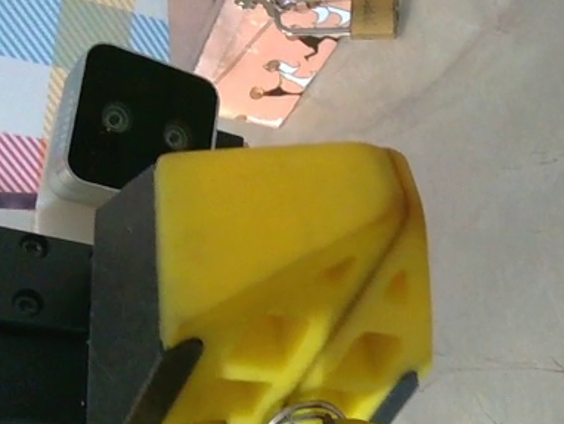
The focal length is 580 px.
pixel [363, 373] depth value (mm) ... 97
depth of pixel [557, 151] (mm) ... 228
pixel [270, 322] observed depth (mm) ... 85
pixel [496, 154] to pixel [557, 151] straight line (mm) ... 31
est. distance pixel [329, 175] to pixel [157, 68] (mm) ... 101
